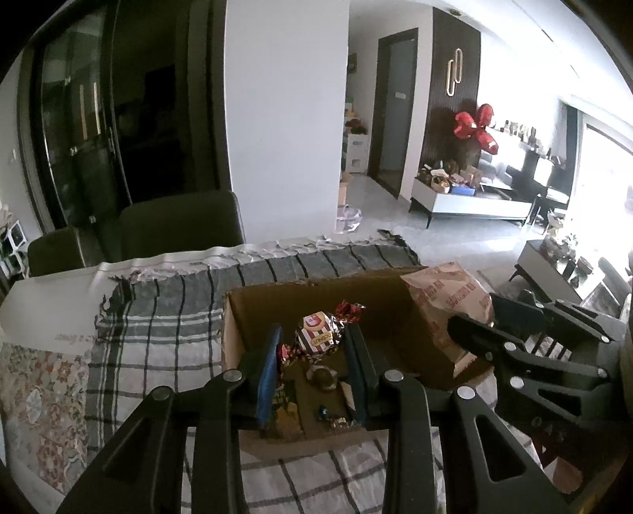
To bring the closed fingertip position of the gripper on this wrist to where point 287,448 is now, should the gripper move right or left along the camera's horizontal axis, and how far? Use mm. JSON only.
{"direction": "left", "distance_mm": 20}

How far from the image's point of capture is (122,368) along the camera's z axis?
11.13 inches

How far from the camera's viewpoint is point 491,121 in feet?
5.730

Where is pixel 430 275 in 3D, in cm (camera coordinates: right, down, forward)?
(8.0, 0.4, 15.3)

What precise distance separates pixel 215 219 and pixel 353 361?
564mm

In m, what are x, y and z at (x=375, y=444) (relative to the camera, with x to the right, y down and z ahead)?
(0.076, 0.216, 0.236)

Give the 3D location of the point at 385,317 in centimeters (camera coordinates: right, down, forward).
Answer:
(9.3, 6.3, 30.4)

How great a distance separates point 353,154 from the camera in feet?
10.432

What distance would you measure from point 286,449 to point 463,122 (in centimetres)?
267.9

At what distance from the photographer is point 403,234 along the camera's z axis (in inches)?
80.75

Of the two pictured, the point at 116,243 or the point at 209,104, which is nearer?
the point at 209,104

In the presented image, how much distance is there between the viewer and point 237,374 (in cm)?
7.7

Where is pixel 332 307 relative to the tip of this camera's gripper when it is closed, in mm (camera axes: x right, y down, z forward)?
(21, 8, 137)

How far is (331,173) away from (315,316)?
4.233 feet

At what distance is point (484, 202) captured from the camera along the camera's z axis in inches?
81.41

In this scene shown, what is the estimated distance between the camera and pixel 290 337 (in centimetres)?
28.6

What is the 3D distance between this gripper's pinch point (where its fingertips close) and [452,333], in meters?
0.086

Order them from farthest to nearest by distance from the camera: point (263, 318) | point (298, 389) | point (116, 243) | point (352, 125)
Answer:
point (352, 125) > point (116, 243) > point (298, 389) > point (263, 318)

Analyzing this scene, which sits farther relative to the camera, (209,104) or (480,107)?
(480,107)

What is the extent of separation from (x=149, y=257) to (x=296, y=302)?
518 millimetres

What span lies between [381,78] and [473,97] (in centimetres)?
129.5

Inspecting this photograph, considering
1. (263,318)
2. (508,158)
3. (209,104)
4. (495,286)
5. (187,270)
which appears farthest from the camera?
(508,158)

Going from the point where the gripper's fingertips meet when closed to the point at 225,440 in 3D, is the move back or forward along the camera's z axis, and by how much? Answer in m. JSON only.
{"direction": "back", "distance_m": 0.083}

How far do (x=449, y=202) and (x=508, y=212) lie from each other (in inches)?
46.74

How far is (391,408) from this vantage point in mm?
65

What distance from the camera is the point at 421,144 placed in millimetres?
2011

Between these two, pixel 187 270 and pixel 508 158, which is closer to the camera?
pixel 187 270
